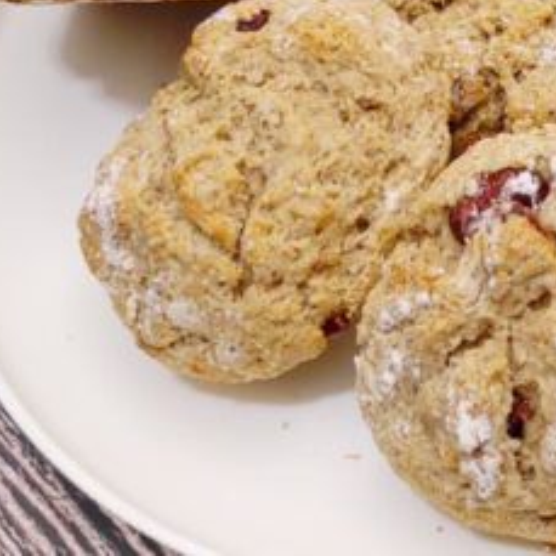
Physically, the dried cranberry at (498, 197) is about 0.018 m in length.
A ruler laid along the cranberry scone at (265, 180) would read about 0.078 m.
